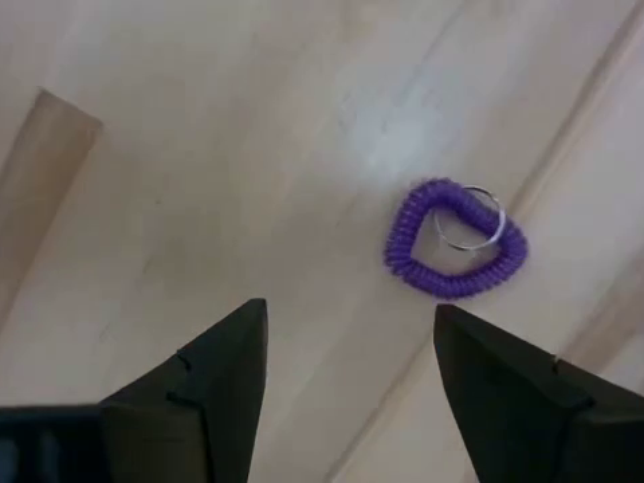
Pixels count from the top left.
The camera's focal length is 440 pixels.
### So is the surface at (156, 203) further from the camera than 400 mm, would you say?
no

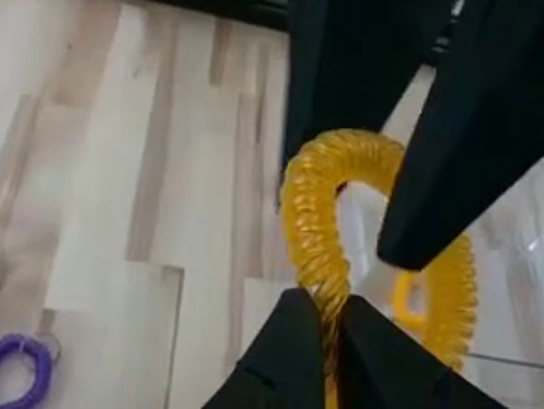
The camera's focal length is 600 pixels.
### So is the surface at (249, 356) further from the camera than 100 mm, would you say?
no

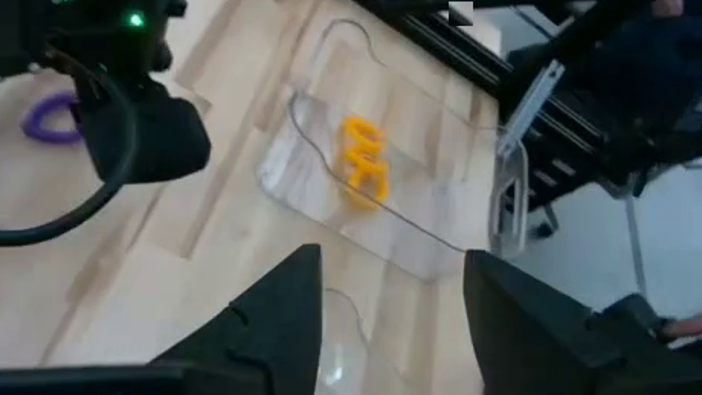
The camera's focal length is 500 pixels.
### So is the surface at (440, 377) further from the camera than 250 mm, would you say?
yes

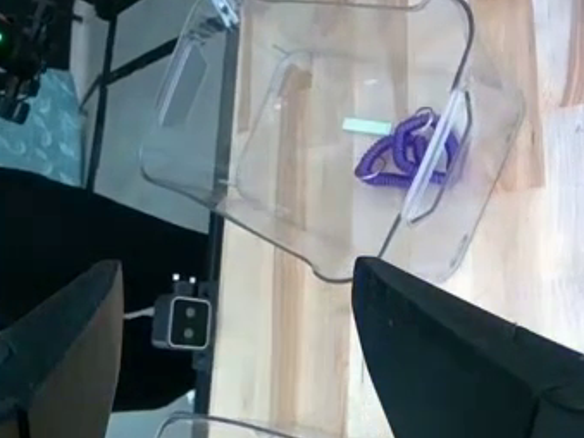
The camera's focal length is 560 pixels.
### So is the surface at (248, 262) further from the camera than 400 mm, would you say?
yes

